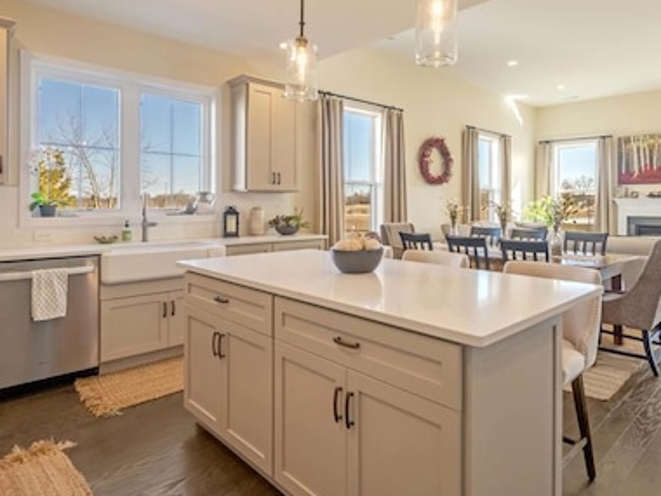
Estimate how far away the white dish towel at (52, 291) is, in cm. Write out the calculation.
Endpoints: (49, 268), (49, 320)
Physical span: about 33.7 cm
Span in the image = 320 - 268 = 52 px
Focal length: about 450 px
Depth = focal length * physical span / span in the image = 450 * 33.7 / 52 = 291.6 cm
